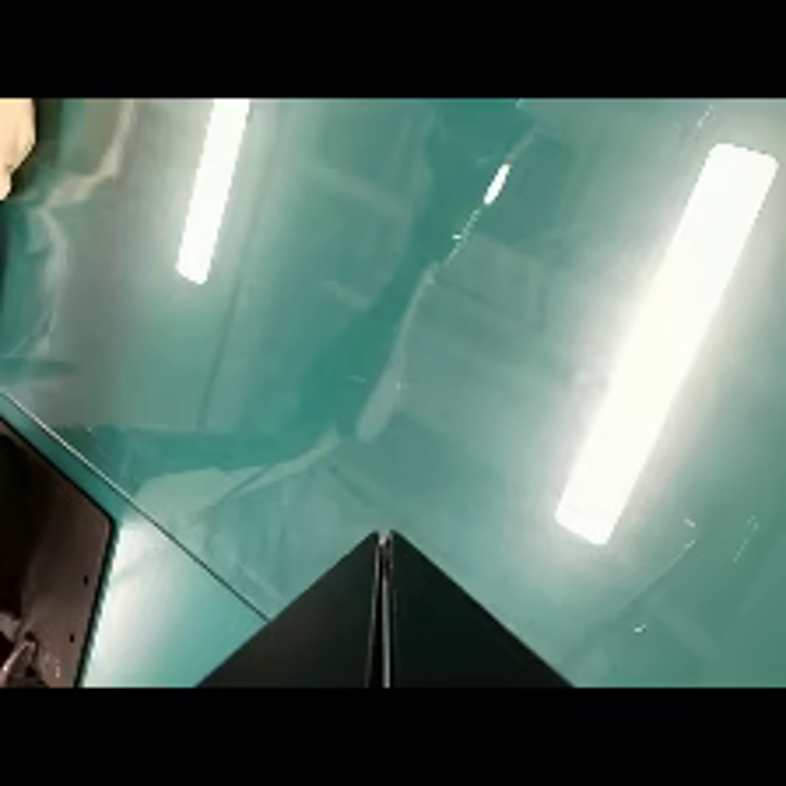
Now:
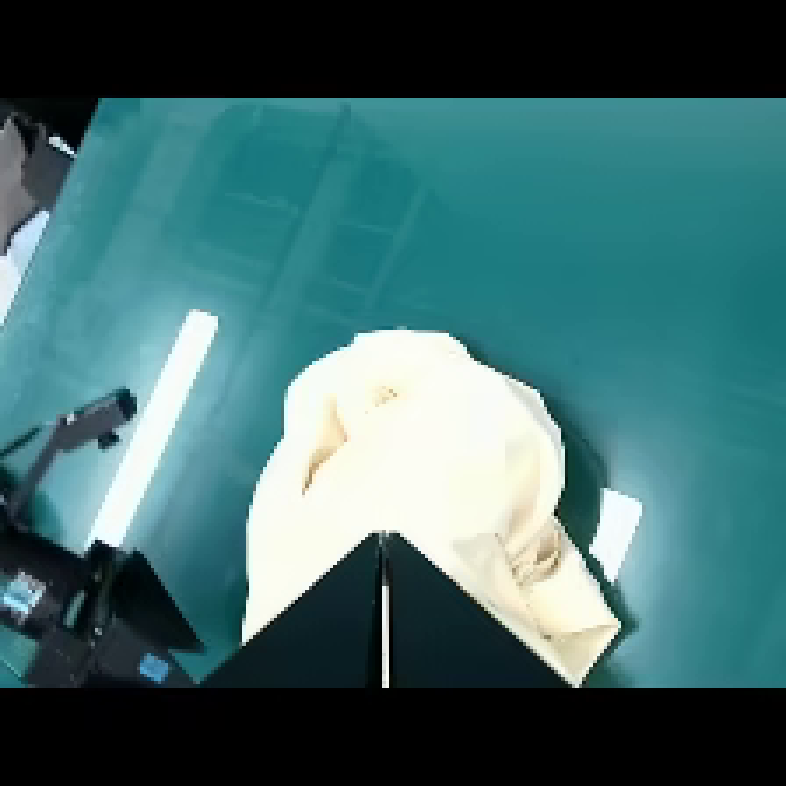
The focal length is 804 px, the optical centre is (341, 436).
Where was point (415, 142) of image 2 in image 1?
out of view
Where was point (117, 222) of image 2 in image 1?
out of view
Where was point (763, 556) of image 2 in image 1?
out of view
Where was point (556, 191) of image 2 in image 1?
out of view
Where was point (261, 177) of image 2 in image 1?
out of view
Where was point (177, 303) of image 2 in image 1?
out of view
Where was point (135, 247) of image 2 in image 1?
out of view
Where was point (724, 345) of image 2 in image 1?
out of view
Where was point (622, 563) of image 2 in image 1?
out of view
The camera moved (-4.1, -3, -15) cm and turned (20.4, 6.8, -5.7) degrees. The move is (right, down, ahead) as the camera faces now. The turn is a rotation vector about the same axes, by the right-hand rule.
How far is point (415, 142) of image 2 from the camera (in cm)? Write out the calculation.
In image 1: out of view, so can't triangulate
Depth by eye ≈ 58.7 cm
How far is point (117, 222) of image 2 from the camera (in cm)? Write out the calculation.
In image 1: out of view, so can't triangulate
Depth by eye ≈ 75.8 cm
